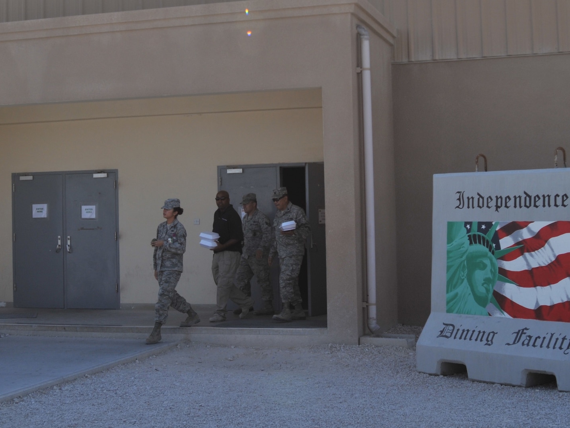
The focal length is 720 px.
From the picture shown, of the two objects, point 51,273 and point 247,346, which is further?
point 51,273

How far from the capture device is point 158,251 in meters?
8.58

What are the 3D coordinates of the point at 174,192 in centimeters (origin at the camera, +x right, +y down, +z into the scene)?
(-173, -33, 1110)

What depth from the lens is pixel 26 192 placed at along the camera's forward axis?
11537mm

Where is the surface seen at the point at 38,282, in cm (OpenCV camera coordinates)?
(-397, 110, 1136)

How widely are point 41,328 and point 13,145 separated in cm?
372

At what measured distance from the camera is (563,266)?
6.45 m

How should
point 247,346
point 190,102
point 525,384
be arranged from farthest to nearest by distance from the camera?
point 190,102
point 247,346
point 525,384

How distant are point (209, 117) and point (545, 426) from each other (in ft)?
23.7

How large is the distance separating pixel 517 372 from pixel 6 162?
28.8 feet

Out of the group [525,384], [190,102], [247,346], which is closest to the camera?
[525,384]

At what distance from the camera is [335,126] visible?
8.39 meters

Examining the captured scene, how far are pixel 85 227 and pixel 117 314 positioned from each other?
5.52ft

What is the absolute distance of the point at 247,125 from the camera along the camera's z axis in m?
10.8

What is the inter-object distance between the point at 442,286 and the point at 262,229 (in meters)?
3.33

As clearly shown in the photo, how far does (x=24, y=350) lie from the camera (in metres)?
8.28

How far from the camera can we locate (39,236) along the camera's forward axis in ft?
37.5

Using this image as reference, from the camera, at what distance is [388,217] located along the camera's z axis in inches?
375

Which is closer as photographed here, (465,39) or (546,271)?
(546,271)

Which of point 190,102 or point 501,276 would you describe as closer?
point 501,276

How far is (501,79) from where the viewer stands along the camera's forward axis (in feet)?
32.3

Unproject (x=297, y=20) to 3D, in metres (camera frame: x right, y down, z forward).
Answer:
(0.15, -2.30, 8.53)

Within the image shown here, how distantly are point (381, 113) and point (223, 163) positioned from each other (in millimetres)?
2755
